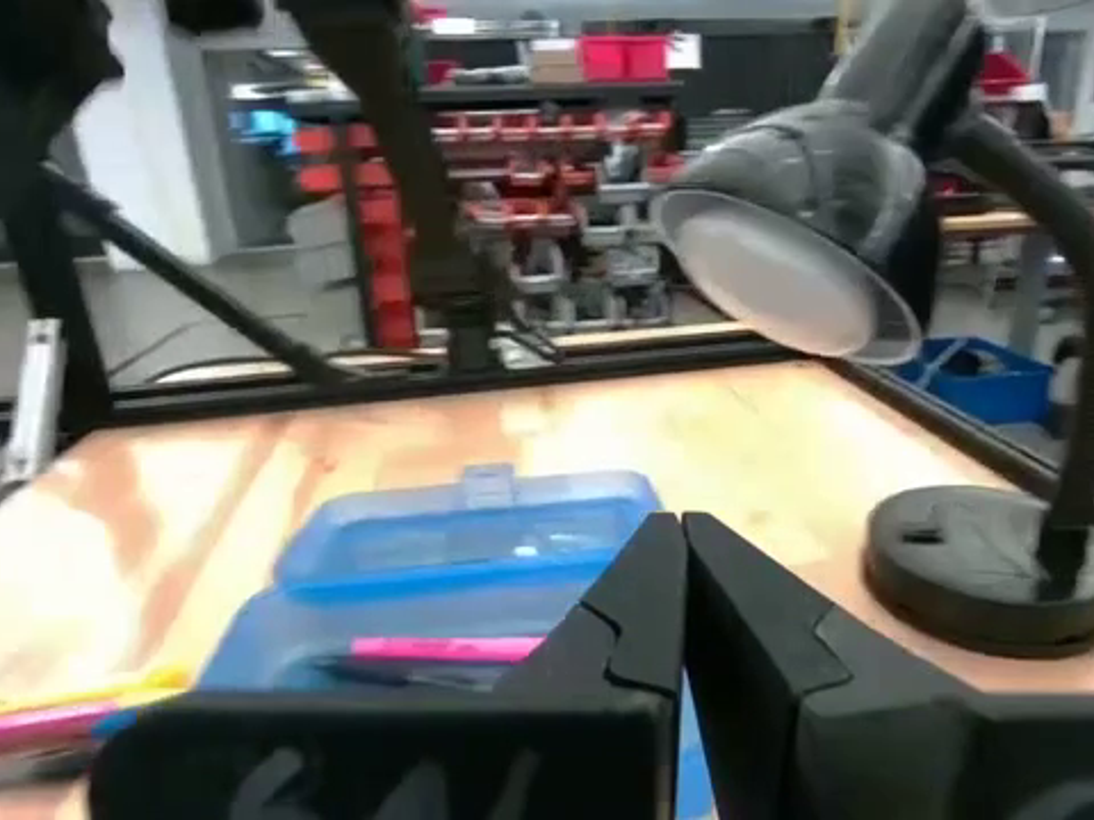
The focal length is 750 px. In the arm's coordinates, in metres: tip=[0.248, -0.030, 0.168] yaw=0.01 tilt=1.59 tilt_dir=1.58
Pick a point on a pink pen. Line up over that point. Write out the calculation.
Pink pen: at (443, 650)
Where the gripper would land: below the image
Gap right in the image ≈ -0.094 m
Gap up in the image ≈ 0.192 m
Image right, in the arm's axes = (cos(yaw), sin(yaw)) = (cos(0.01), sin(0.01)) = (1.000, 0.010)
Image up, in the arm's axes = (-sin(yaw), cos(yaw)) = (-0.010, 1.000)
Move = gap right × image right + gap up × image up = -0.094 × (1.000, 0.010) + 0.192 × (-0.010, 1.000) = (-0.096, 0.191) m
Target = tip + move = (0.248, -0.030) + (-0.096, 0.191) = (0.152, 0.161) m
Length of the move = √((-0.096)² + 0.191²) = 0.214 m
Lined up already (within 0.02 m)? 0.214 ≥ 0.02, so no
